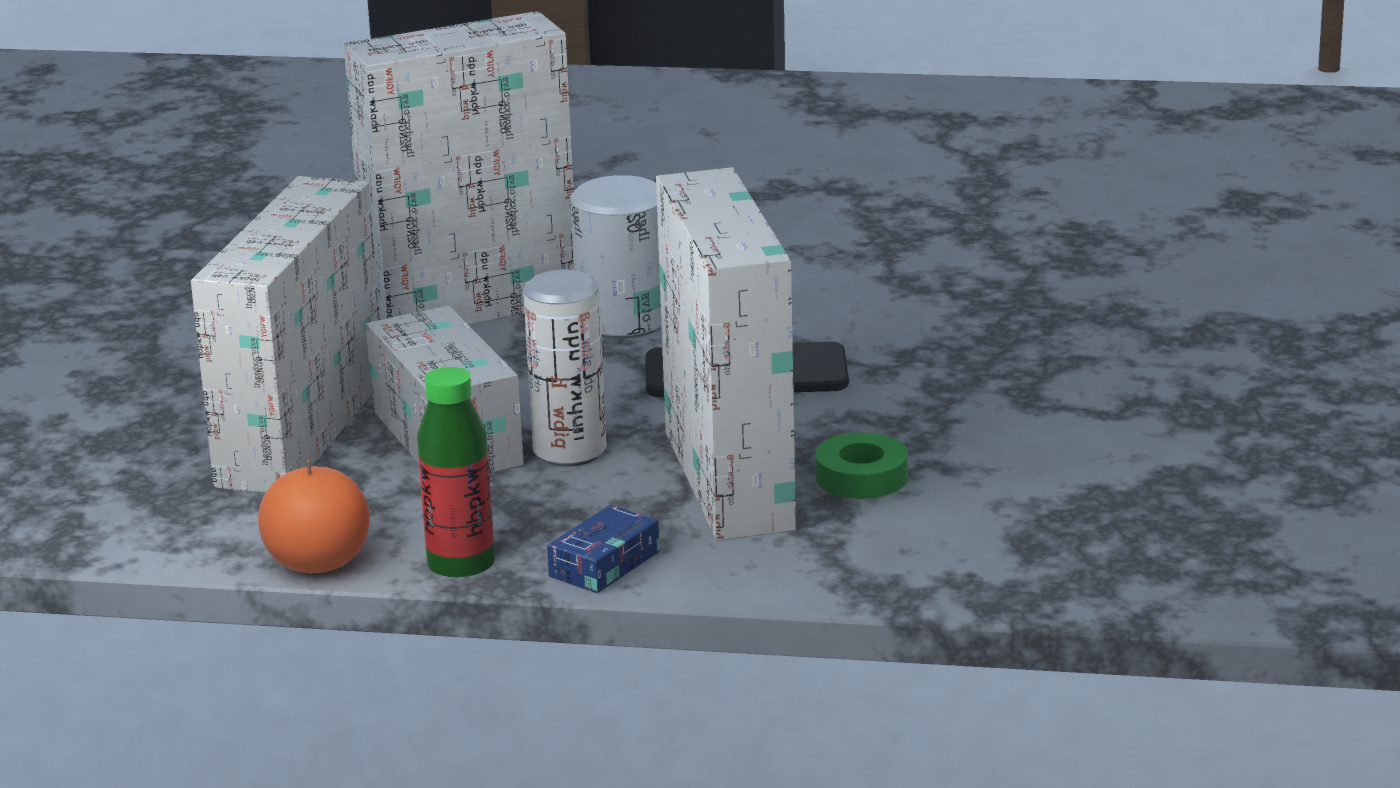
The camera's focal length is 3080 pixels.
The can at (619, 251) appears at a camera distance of 2.36 m.
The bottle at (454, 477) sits 2.03 m from the camera.
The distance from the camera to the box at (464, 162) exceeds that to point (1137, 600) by 0.36 m.
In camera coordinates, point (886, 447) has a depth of 2.17 m.
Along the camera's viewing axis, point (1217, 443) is 2.20 m out.
